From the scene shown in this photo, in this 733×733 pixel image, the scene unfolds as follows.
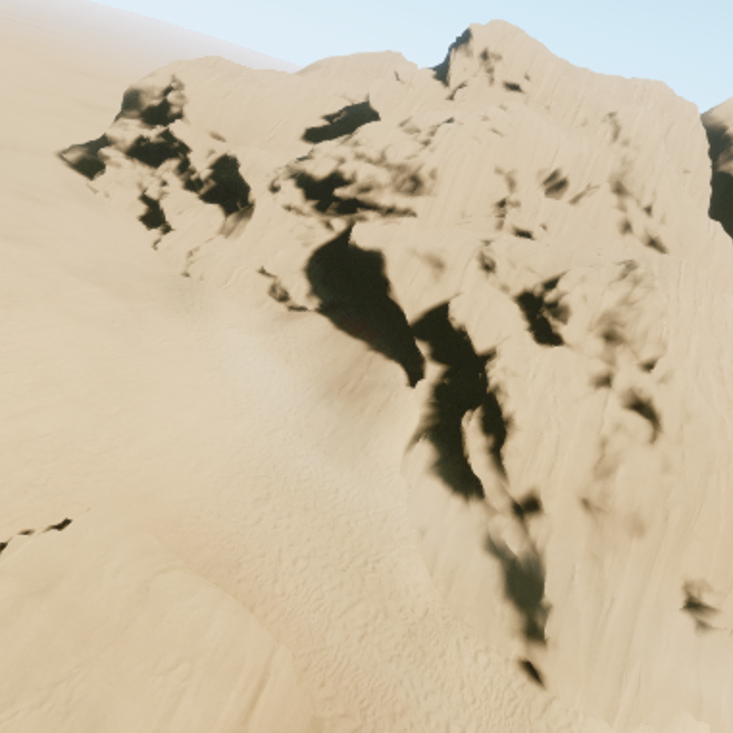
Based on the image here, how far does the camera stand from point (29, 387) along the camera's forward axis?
83.1ft

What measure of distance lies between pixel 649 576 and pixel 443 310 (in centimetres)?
1909

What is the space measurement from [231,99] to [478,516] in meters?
50.8

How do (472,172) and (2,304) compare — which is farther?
(472,172)

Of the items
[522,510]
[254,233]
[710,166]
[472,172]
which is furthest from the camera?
[710,166]

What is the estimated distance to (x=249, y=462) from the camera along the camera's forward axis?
29.4 m

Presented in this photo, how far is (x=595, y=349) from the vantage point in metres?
32.9

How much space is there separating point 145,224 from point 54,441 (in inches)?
1501

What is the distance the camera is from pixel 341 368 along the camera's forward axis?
38.7 meters

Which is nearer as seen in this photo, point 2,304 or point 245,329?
point 2,304

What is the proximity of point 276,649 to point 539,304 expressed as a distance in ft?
86.3

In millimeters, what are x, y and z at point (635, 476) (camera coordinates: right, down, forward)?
(11404, 4481, 26428)

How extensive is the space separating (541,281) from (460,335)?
6525 millimetres

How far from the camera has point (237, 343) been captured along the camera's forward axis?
3869cm

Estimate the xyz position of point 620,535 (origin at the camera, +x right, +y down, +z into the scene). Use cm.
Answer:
(1018, 660, 2529)

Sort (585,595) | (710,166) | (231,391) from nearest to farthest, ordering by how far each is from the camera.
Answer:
(585,595)
(231,391)
(710,166)

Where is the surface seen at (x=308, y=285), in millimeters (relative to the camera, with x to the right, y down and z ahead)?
(-4288, -6273, 45981)

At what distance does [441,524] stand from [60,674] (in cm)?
1742

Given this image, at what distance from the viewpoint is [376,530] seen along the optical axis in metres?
27.6

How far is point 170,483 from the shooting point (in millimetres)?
25539

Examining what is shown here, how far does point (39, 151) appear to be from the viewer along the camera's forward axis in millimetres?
72644

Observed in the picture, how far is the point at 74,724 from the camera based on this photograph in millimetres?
13139

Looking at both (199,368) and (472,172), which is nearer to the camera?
(199,368)
